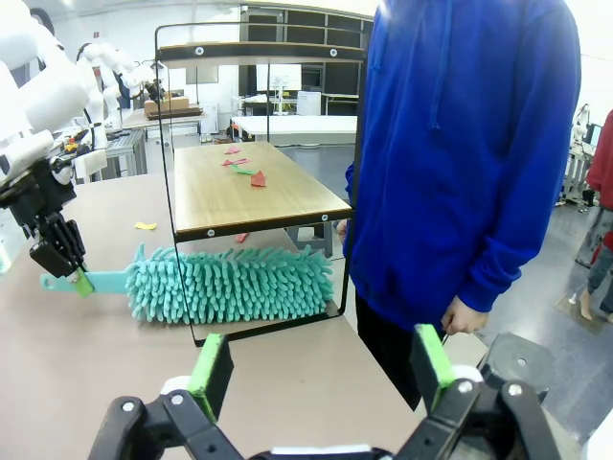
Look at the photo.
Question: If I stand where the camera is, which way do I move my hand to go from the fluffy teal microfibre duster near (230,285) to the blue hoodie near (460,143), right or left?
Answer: right

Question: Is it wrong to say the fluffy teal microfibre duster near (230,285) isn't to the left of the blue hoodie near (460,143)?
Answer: yes

